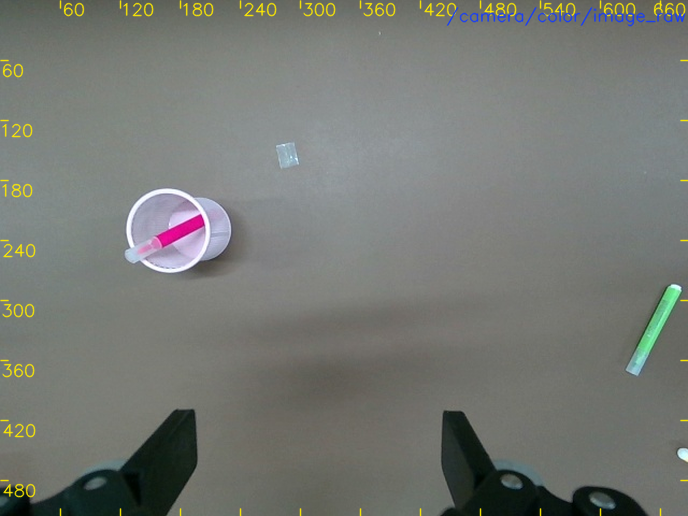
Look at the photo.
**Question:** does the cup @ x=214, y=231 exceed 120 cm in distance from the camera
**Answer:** no

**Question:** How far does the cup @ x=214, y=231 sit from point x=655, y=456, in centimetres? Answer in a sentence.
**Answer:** I get 66.4 cm.

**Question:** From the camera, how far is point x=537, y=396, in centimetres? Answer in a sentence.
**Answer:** It's 56.5 cm away.

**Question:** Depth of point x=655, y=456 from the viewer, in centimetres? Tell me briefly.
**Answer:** Estimated at 57.6 cm.

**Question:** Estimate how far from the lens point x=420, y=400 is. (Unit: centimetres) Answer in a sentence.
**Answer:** Its depth is about 56.4 cm.

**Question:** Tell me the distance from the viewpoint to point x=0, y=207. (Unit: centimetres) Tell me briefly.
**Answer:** About 52.8 cm.

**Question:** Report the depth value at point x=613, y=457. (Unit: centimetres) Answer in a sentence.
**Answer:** It's about 57.5 cm away.

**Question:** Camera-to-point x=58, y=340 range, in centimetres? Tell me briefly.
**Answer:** About 55.0 cm from the camera.

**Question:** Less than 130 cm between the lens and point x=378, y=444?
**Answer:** yes

